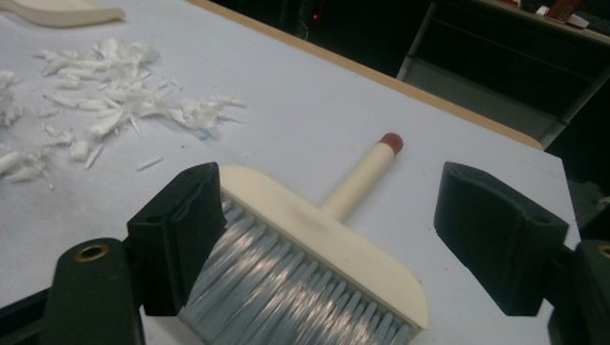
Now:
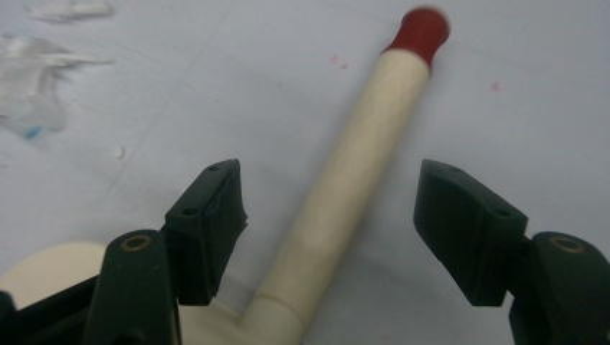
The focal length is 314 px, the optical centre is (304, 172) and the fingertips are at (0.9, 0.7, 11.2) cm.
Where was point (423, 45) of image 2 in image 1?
[392, 144]
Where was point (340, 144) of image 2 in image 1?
[354, 170]
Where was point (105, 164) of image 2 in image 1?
[239, 157]
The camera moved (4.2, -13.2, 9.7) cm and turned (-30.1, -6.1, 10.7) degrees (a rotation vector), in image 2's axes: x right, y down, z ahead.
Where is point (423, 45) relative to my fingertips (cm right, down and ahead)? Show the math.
Match in image 1: (392, 144)
Lens distortion: small
With the camera's turn undone = (392, 144) rotated by (30.1, 6.1, -10.7) degrees = (429, -81)
Shift in y = -81 - 45 = -126 px
Pixels from centre = -81 - 172 = -253 px
Depth = (focal length * move down - pixels from centre * move ahead) / shift = (314 * (-13.2) - (-253) * 9.7) / (-126) = (-4144.8 - (-2454.1)) / (-126) = -1690.7 / (-126) = 13.4 cm
Right of the camera = (x - centre x) * depth / focal length = (423 - 304) * 13.4 / 314 = 5.1 cm
Down from the camera = (y - centre y) * depth / focal length = (45 - 172) * 13.4 / 314 = -5.4 cm
Offset = (right, down, depth) - fingertips = (5.1, -5.4, 13.4) - (0.9, 0.7, 11.2) = (4.2, -6.1, 2.2) cm
Is that point where the fingertips would close? no
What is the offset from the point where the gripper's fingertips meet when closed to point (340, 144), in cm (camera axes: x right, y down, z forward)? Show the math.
Match in image 1: (354, 170)
Lens distortion: small
With the camera's turn undone = (354, 170) rotated by (30.1, 6.1, -10.7) degrees = (382, -30)
Shift in y = -30 - 144 = -174 px
Pixels from centre = -30 - 172 = -202 px
Depth = (focal length * move down - pixels from centre * move ahead) / shift = (314 * (-13.2) - (-202) * 9.7) / (-174) = (-4144.8 - (-1959.4)) / (-174) = -2185.4 / (-174) = 12.6 cm
Right of the camera = (x - centre x) * depth / focal length = (340 - 304) * 12.6 / 314 = 1.4 cm
Down from the camera = (y - centre y) * depth / focal length = (144 - 172) * 12.6 / 314 = -1.1 cm
Offset = (right, down, depth) - fingertips = (1.4, -1.1, 12.6) - (0.9, 0.7, 11.2) = (0.5, -1.8, 1.4) cm
Is that point where the fingertips would close? no
